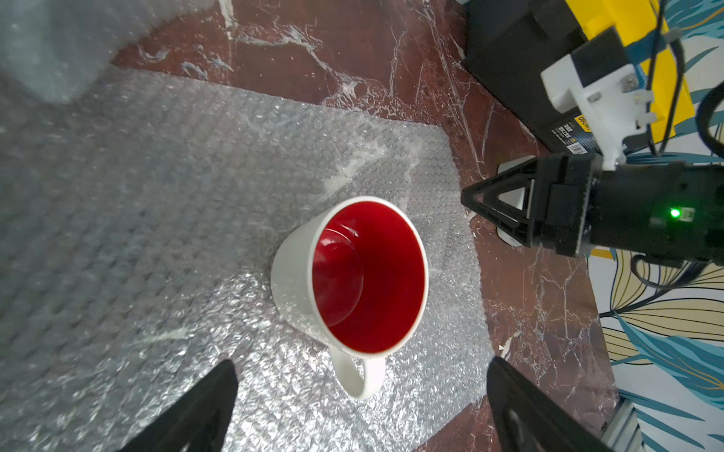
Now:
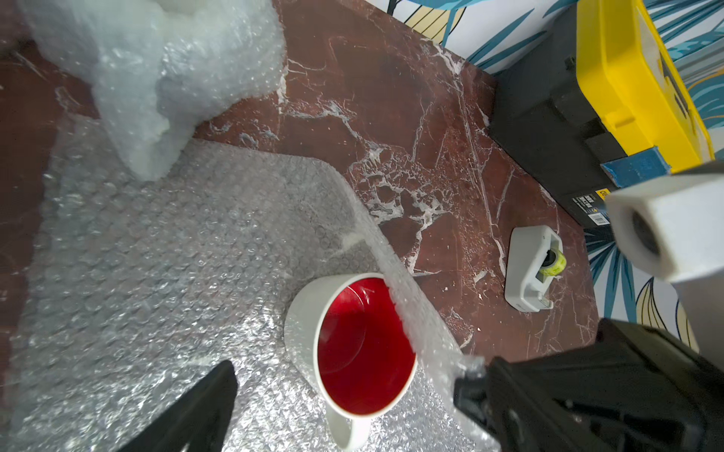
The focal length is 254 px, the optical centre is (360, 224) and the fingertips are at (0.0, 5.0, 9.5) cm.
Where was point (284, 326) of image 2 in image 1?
[271, 284]
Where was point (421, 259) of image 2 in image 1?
[412, 201]
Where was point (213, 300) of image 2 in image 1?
[178, 263]
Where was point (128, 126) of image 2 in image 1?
out of view
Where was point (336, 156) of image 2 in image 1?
[305, 90]
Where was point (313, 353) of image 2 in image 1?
[311, 300]
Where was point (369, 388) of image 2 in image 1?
[380, 328]
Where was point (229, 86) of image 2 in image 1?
out of view
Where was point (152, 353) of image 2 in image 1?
[107, 334]
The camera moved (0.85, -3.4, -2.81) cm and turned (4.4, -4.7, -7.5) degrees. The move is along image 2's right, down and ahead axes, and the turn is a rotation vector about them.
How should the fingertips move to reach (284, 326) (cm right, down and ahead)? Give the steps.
Same point in image 1: (271, 284)
Lens distortion: small, but non-square pixels can throw off triangulation
Depth by eye: about 21.8 cm
Right of the camera: about -6.5 cm
Down from the camera: about 8.2 cm
From the fingertips = (right, down, depth) - fingertips = (-6.5, 8.2, 21.8) - (0.0, 5.0, 9.5) = (-6.5, 3.2, 12.3) cm
Between the fingers? no
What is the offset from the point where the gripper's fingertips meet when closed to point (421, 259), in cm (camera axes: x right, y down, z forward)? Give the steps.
Same point in image 1: (412, 201)
Lens distortion: small, but non-square pixels can throw off triangulation
Depth by eye: about 31.0 cm
Right of the camera: about 7.5 cm
Down from the camera: about 4.0 cm
From the fingertips = (right, down, depth) - fingertips = (7.5, 4.0, 31.0) - (0.0, 5.0, 9.5) = (7.5, -1.0, 21.5) cm
Between the fingers? no
